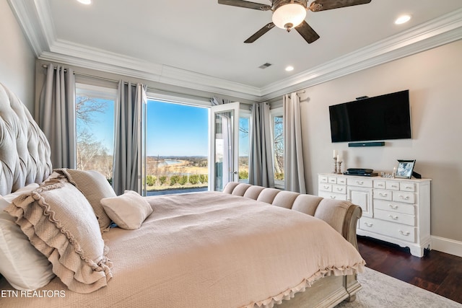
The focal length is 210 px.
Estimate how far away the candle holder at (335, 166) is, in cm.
364.6
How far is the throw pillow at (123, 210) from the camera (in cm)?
142.7
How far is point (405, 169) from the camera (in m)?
2.859
